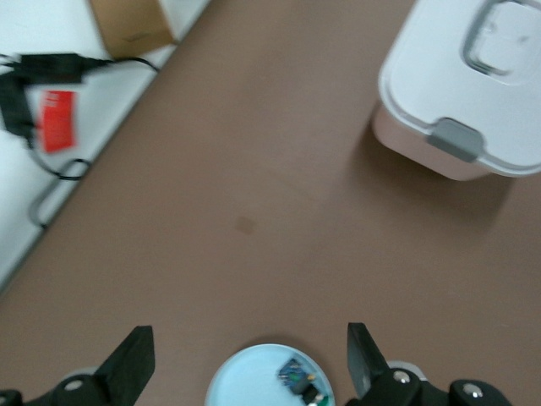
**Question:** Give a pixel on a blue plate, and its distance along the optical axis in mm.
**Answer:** (244, 390), 491 mm

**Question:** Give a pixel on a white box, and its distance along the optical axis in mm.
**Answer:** (474, 94), 400 mm

